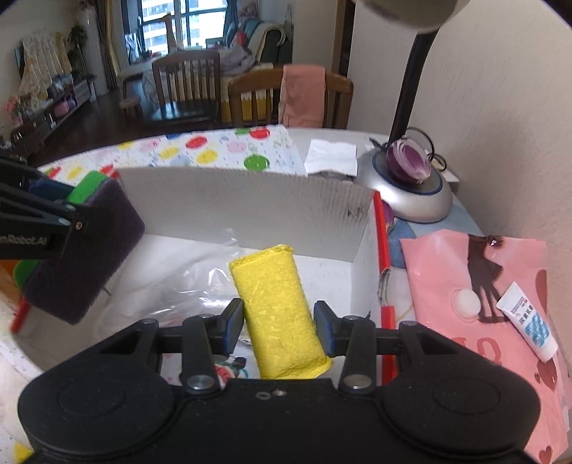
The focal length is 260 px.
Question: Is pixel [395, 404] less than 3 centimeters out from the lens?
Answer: No

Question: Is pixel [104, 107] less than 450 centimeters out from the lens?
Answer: Yes

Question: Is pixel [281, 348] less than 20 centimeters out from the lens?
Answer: Yes

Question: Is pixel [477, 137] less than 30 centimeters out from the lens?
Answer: No

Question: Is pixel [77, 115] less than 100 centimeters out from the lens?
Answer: No

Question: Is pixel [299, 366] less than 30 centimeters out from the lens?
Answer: Yes

